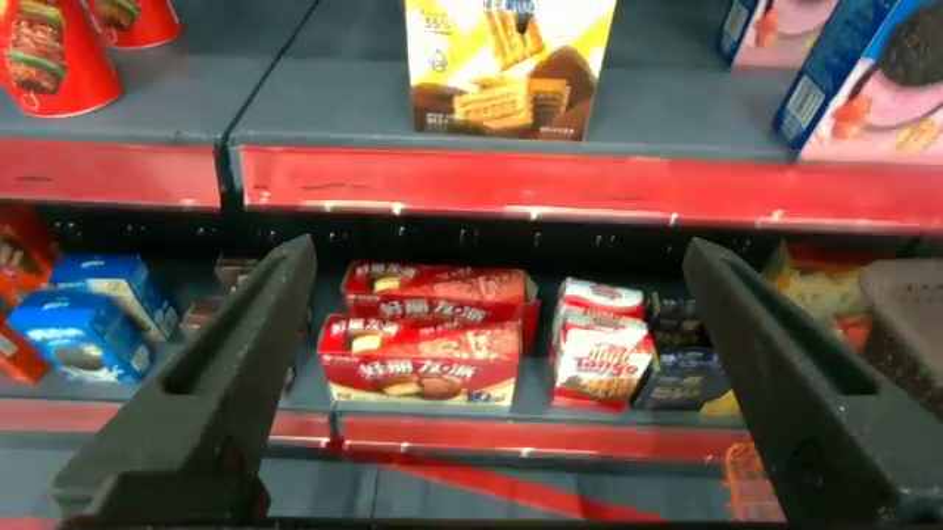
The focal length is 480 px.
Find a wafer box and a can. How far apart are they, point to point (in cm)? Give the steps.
Wafer box: pixel (506, 53), depth ≈ 29.2 cm
Can: pixel (61, 80), depth ≈ 32.0 cm
Gap across the image ≈ 29.3 cm
Depth gap = 32.0 − 29.2 = 2.8 cm
Straight-line distance = √(gap across the image² + depth gap²) = √(29.3² + 2.8²) = 29.4 cm
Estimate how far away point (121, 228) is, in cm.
78.5
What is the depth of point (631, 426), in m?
0.735
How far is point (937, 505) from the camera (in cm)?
6.3
